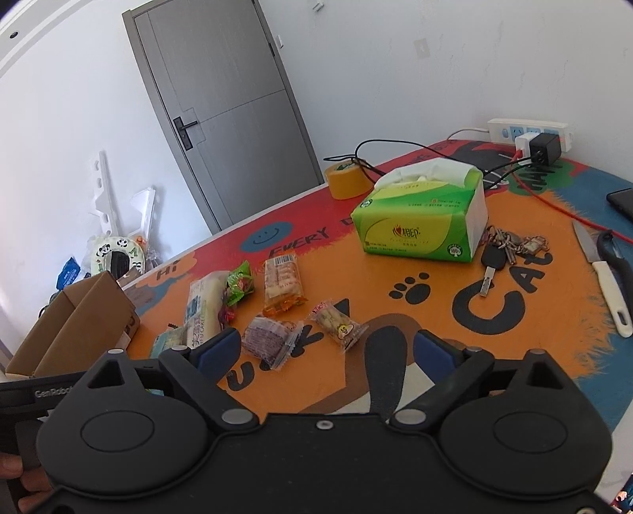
Q: Along the viewing direction, how far away is the green tissue pack at pixel (419,218) (cm)?
A: Depth: 27.4cm.
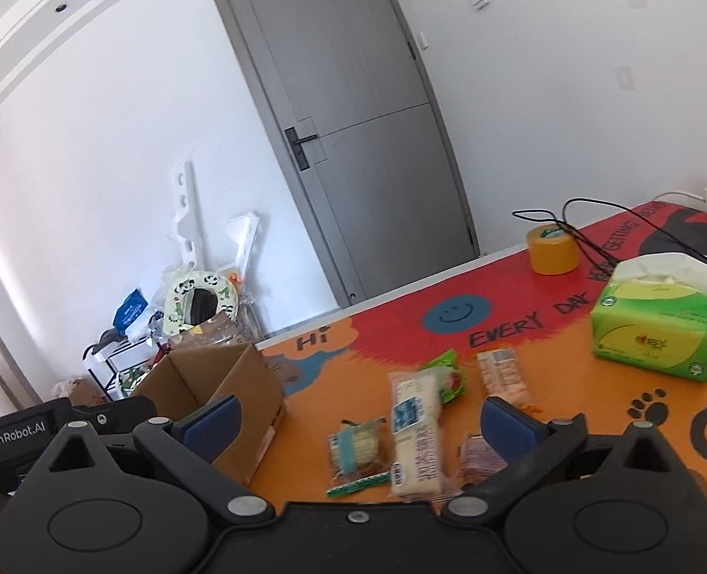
Q: Along the viewing direction, how far away is the green pack at pixel (444,374) (cm)?
A: Depth: 34.6cm.
